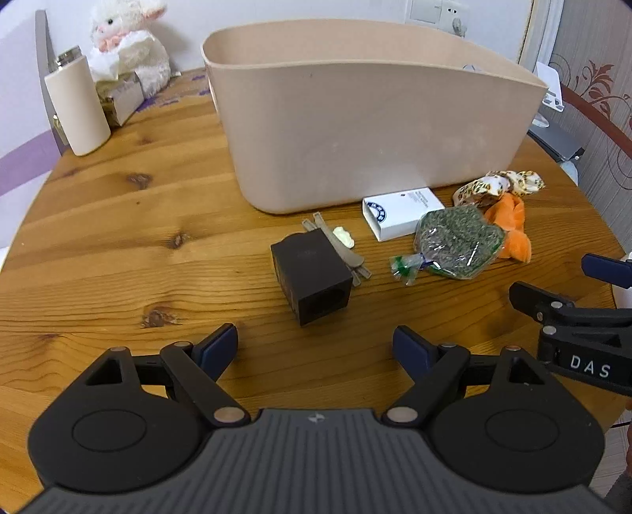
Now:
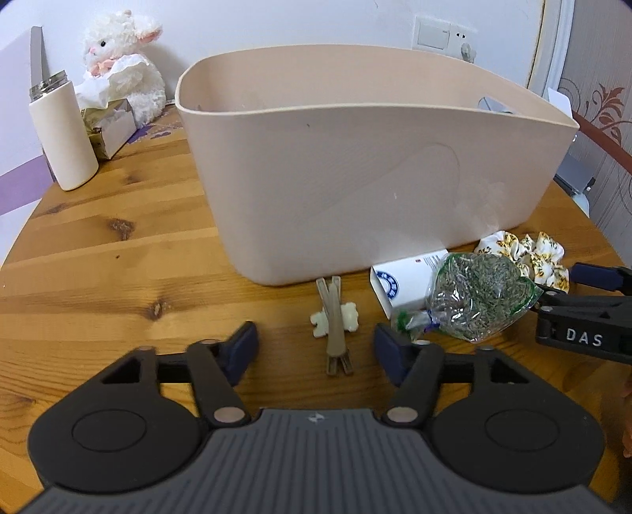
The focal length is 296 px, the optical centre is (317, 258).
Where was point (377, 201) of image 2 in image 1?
[365, 138]
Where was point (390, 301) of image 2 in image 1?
[379, 224]
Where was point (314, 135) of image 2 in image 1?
[315, 83]
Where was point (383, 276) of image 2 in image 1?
[373, 205]
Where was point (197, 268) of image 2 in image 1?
[213, 205]
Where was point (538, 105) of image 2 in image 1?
[515, 70]
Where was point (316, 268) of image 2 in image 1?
[317, 199]
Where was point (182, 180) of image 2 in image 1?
[193, 138]
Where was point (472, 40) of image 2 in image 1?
[463, 15]
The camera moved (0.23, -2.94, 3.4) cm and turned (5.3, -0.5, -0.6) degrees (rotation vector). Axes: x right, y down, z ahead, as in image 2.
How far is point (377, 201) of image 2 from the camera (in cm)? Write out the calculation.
In image 1: (365, 138)
Lens distortion: too large to triangulate
Depth ≈ 13.9 cm
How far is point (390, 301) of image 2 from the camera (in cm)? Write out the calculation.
In image 1: (379, 224)
Lens distortion: small
With the camera's turn undone = (379, 224) rotated by (-5.3, 0.5, 0.6) degrees = (382, 252)
Disparity in y = 252 - 301 = -49 px
Pixels from centre = 252 - 258 = -6 px
Depth = (focal length * move down - pixels from centre * move ahead) / disparity = (296 * (-2.94) - (-6) * 3.4) / (-49) = (-870.24 - (-20.4)) / (-49) = -849.84 / (-49) = 17.3 cm
